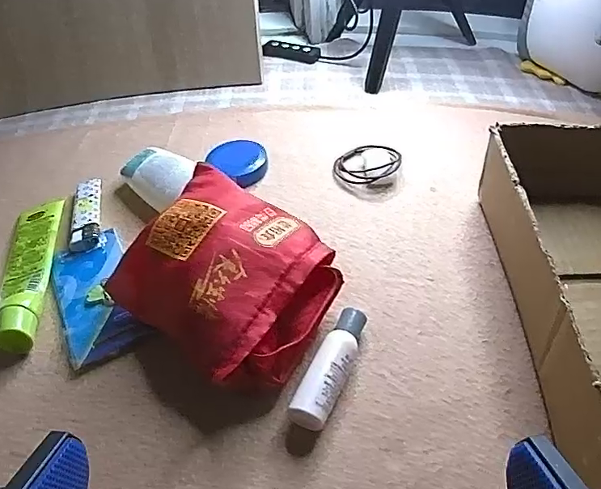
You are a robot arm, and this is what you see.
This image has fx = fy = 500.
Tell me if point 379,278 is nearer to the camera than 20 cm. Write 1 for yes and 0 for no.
0
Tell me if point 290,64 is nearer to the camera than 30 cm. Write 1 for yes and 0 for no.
0
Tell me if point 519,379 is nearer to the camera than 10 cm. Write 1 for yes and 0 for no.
0
